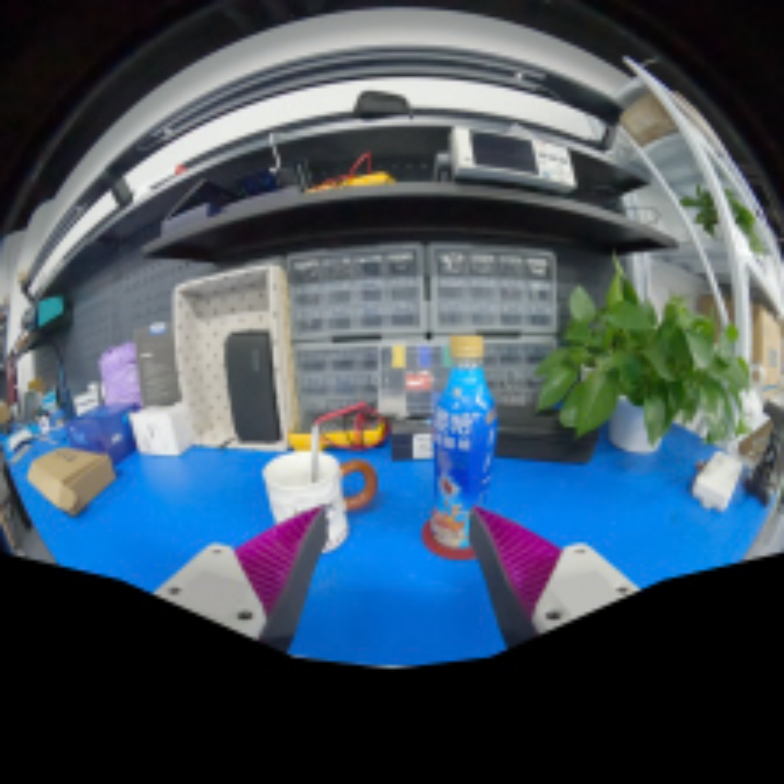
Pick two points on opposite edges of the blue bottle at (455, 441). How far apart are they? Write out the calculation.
True size ≈ 5.3 cm
Edges: (434, 441), (494, 443)
Apparent size = √((494 − 434)² + (443 − 441)²) = 60 px
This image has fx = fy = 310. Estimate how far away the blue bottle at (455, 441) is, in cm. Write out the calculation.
Depth = focal length × true size / apparent size = 310 × 5.3 / 60 = 27.4 cm
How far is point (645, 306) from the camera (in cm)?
41.1
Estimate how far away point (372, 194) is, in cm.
40.8
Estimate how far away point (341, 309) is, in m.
0.59
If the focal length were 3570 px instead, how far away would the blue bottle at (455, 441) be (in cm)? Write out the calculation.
Depth = focal length × true size / apparent size = 3570 × 5.3 / 60 = 315.4 cm
